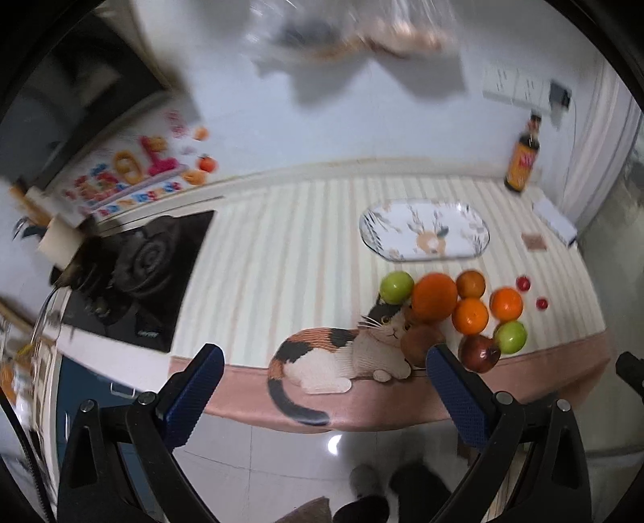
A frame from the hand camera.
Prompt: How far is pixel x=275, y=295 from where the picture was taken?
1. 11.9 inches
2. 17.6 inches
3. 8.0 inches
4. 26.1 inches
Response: 2

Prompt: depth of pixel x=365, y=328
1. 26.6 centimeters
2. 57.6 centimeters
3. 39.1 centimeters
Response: 3

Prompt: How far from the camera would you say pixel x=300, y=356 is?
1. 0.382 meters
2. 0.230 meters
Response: 1

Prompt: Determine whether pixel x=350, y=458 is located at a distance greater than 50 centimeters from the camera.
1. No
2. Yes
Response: 2

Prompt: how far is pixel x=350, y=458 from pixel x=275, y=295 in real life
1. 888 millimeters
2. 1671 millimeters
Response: 1

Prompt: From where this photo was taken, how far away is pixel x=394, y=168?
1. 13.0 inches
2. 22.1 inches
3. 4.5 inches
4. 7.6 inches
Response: 2

